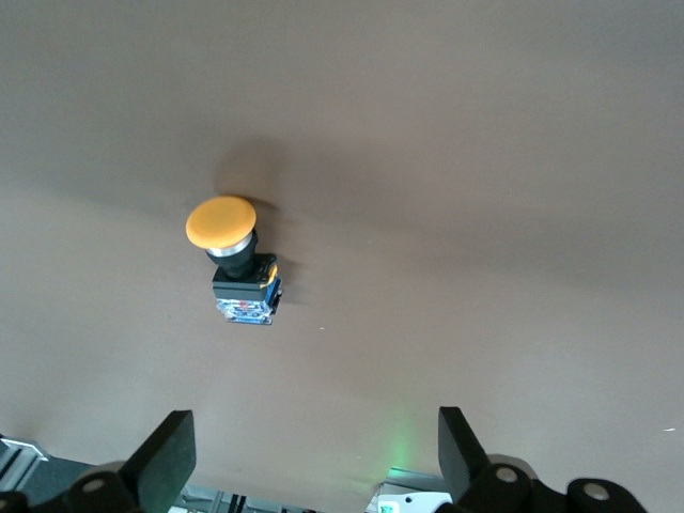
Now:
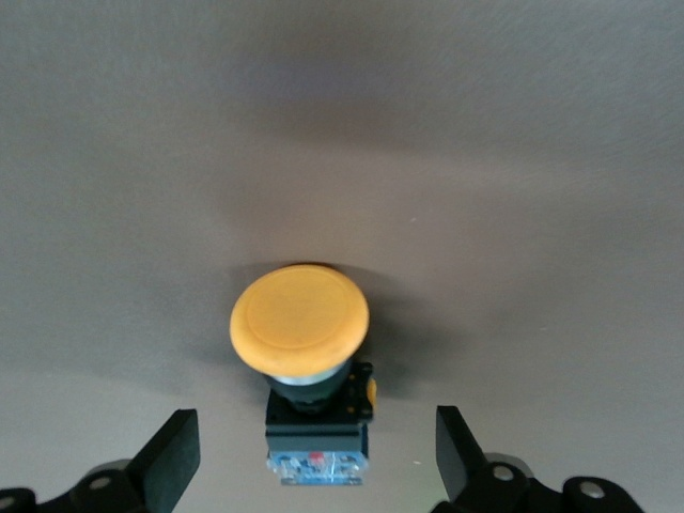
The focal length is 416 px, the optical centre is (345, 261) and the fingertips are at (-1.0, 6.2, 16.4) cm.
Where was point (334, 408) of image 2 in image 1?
[250, 276]
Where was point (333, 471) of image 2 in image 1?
[253, 315]
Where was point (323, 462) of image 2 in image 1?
[246, 308]
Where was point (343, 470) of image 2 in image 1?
[258, 314]
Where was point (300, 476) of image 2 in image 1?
[236, 316]
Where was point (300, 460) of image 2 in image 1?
[234, 306]
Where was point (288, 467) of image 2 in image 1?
[228, 310]
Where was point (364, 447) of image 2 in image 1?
[269, 301]
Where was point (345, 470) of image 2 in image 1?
[260, 314]
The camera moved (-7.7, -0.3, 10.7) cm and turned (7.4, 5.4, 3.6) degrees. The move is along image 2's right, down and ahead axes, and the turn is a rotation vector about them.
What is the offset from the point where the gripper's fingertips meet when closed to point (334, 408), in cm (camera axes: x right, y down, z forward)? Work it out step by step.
Same point in image 1: (250, 276)
Lens distortion: small
Without the rotation = (250, 276) rotated by (-7.4, -5.4, -3.6) degrees = (209, 339)
Disparity in x = 209 - 334 = -125 px
Pixels from centre = 209 - 345 = -136 px
Depth = (focal length · move right - pixels from centre · move ahead) / disparity = (416 · (-7.7) - (-136) · 10.7) / (-125) = (-3203.2 - (-1455.2)) / (-125) = -1748 / (-125) = 14.0 cm
Right of the camera = (x - centre x) · depth / focal length = (334 - 345) · 14.0 / 416 = -0.4 cm
Down from the camera = (y - centre y) · depth / focal length = (408 - 261) · 14.0 / 416 = 4.9 cm
From the fingertips = (right, down, depth) - fingertips = (-0.4, 4.9, 14.0) - (-1.0, 6.2, 16.4) = (0.6, -1.3, -2.4) cm
Between the fingers? maybe
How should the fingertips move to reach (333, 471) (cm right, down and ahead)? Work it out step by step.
Same point in image 1: (253, 315)
Lens distortion: small
Without the rotation = (253, 315) rotated by (-7.4, -5.4, -3.6) degrees = (213, 380)
Disparity in x = 213 - 333 = -120 px
Pixels from centre = 213 - 345 = -132 px
Depth = (focal length · move right - pixels from centre · move ahead) / disparity = (416 · (-7.7) - (-132) · 10.7) / (-120) = (-3203.2 - (-1412.4)) / (-120) = -1790.8 / (-120) = 14.9 cm
Right of the camera = (x - centre x) · depth / focal length = (333 - 345) · 14.9 / 416 = -0.4 cm
Down from the camera = (y - centre y) · depth / focal length = (471 - 261) · 14.9 / 416 = 7.5 cm
From the fingertips = (right, down, depth) - fingertips = (-0.4, 7.5, 14.9) - (-1.0, 6.2, 16.4) = (0.6, 1.3, -1.5) cm
Between the fingers? maybe
